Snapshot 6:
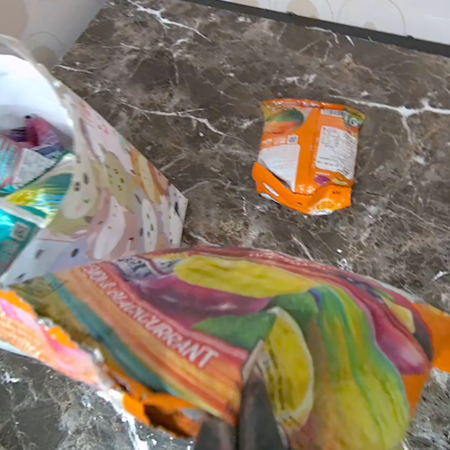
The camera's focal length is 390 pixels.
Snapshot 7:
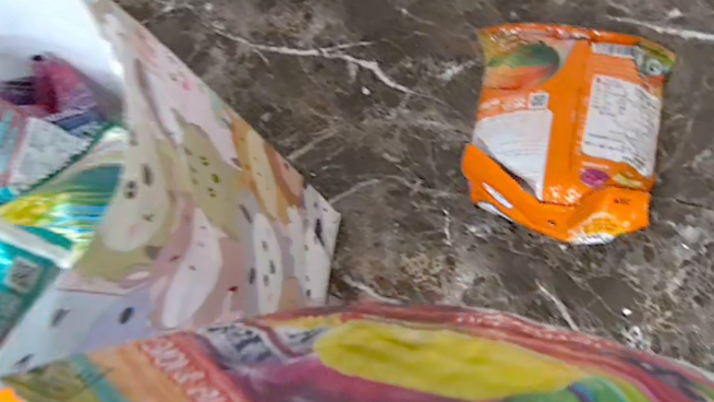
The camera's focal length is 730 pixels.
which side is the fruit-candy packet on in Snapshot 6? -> right
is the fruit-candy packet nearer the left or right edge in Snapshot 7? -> right
